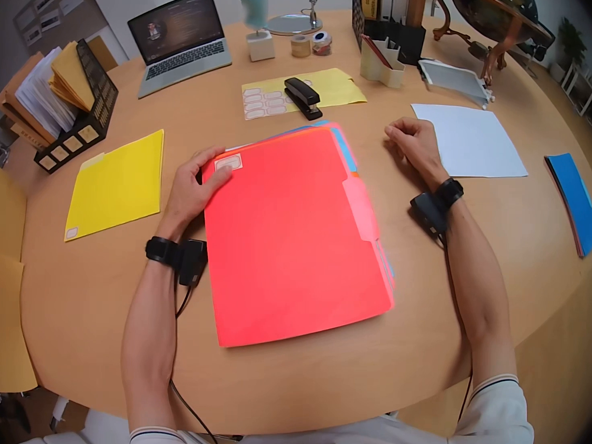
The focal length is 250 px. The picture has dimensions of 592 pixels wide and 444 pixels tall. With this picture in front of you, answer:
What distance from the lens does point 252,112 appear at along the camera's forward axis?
19.31 inches

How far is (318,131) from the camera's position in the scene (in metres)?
0.394

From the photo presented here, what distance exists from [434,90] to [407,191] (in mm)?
358

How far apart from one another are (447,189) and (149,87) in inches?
31.28

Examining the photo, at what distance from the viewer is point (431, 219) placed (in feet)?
1.153

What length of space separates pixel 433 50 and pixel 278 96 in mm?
610

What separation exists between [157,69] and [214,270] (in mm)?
717

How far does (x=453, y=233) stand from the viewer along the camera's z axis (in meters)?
0.330

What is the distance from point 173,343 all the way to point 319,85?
588 millimetres

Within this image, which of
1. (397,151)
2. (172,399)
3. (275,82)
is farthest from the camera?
(275,82)

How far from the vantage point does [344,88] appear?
1.658ft

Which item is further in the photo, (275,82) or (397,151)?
(275,82)

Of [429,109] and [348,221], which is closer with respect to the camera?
[348,221]

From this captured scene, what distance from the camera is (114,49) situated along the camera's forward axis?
134.3 cm

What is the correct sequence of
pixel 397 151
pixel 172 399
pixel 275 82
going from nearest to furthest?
pixel 172 399
pixel 397 151
pixel 275 82

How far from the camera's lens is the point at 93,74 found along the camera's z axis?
438 millimetres

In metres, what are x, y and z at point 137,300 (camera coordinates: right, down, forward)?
(-0.215, 0.111, 0.281)

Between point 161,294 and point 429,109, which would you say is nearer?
point 161,294

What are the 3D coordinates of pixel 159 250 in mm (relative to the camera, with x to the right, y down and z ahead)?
(-197, 43, 321)

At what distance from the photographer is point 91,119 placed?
44.7cm

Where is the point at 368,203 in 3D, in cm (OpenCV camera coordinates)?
(10.4, -2.6, 34.8)

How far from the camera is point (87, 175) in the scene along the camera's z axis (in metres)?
0.446

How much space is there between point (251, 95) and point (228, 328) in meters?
0.484
